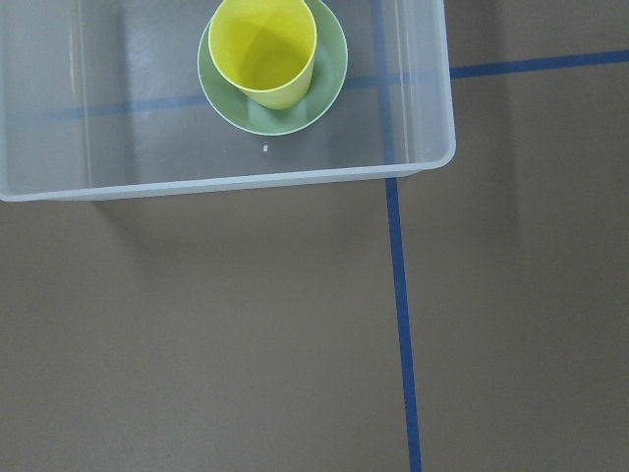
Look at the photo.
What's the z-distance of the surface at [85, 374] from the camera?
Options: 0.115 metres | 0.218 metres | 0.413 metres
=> 0.413 metres
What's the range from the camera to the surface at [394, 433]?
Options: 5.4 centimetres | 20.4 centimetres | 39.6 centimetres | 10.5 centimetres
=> 39.6 centimetres
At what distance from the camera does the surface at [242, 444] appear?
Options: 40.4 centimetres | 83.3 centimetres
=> 40.4 centimetres
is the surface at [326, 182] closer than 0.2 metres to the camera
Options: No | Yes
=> No
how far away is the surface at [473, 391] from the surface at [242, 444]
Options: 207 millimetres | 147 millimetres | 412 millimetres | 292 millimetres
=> 207 millimetres
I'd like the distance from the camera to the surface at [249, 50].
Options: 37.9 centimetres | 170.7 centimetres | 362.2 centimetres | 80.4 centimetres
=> 37.9 centimetres
